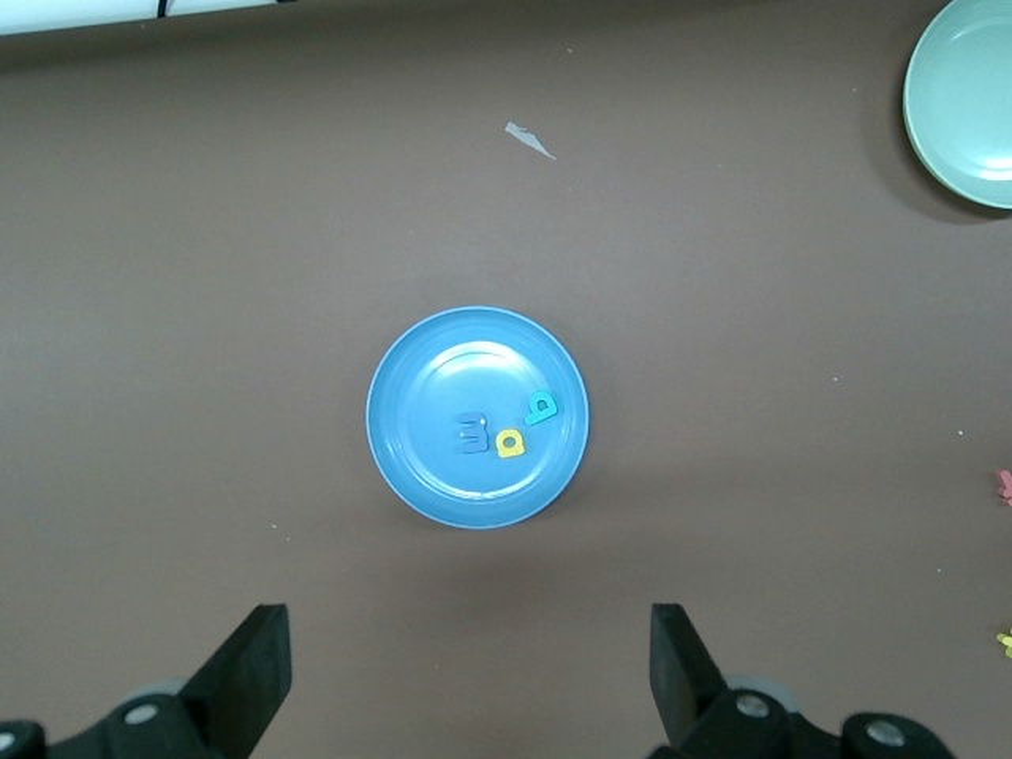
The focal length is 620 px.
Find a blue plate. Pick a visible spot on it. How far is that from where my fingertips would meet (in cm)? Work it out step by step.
Where the fingertips would meet: at (472, 618), depth ≈ 16.4 cm
Blue plate: at (476, 410), depth ≈ 55.7 cm
Ahead = object depth − fingertip depth = 55.7 − 16.4 = 39.3 cm
Right of the fingertips ≈ -2.1 cm
Down from the fingertips ≈ -4.1 cm
Total distance = √(ahead² + right² + down²) = √(39.3² + (-2.1)² + (-4.1)²) = 39.6 cm
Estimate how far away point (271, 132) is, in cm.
56.3
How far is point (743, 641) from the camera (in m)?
0.57
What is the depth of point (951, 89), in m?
0.53
